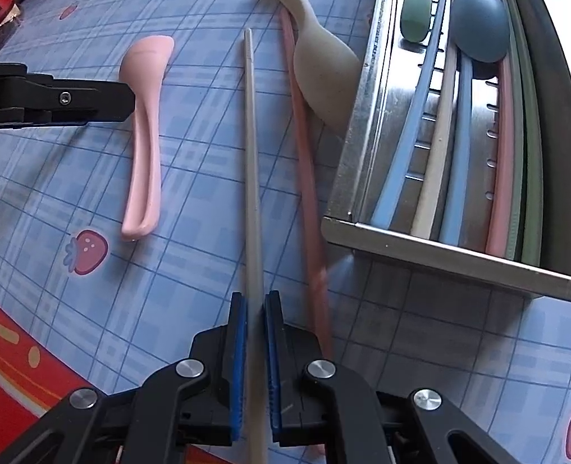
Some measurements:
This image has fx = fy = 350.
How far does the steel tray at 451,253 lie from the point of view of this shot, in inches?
I'd estimate 3.4 in.
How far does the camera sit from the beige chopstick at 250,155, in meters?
0.153 m.
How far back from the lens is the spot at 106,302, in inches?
Looks like 5.7 in.
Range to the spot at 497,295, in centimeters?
The camera is 11.6 cm from the spot at 497,295.
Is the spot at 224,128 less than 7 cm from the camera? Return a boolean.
False
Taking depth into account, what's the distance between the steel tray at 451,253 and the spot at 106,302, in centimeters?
Around 14.4 cm, point to point.
